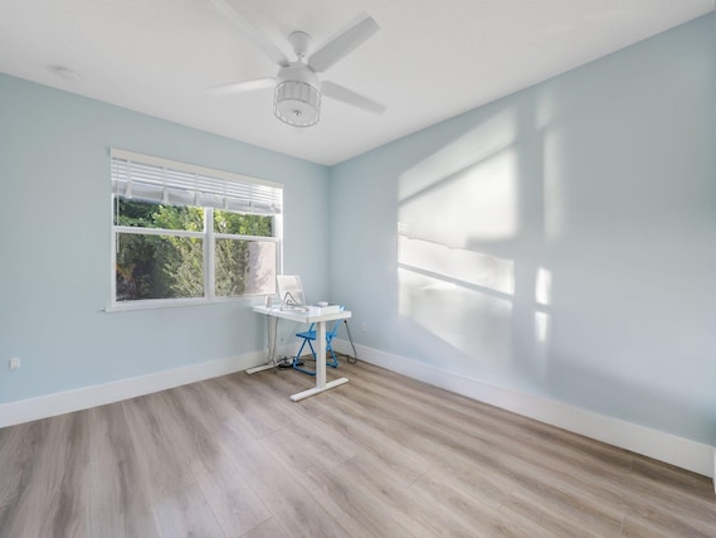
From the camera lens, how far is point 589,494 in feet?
5.84

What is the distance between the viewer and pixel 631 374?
2177 millimetres

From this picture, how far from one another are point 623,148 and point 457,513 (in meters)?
2.55

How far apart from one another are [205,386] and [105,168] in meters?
2.30

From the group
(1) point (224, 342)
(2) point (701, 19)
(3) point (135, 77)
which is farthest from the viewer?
(1) point (224, 342)

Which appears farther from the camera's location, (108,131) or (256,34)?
(108,131)

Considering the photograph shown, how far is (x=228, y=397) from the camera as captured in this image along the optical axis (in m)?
2.90

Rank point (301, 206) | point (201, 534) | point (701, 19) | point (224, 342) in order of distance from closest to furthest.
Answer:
point (201, 534)
point (701, 19)
point (224, 342)
point (301, 206)

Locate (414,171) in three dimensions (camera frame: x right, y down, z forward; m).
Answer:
(0.63, -1.09, 3.48)

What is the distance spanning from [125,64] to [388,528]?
3.43 meters

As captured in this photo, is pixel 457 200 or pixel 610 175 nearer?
pixel 610 175

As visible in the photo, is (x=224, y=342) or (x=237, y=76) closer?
(x=237, y=76)

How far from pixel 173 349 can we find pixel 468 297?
9.98 feet

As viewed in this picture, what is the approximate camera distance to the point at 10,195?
2.32 meters

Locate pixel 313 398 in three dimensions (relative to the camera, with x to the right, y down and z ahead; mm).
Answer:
(-427, 1236, 2915)

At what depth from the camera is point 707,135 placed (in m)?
1.91

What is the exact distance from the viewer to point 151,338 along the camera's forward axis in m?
2.99

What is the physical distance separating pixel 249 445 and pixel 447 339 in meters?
2.04

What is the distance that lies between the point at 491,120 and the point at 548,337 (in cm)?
194

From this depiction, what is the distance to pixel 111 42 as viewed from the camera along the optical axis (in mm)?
1978

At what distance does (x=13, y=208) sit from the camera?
2.33 meters

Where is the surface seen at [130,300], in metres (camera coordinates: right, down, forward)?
(-2.24, 0.31, 2.92)

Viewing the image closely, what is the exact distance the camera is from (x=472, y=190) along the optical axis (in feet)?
9.77
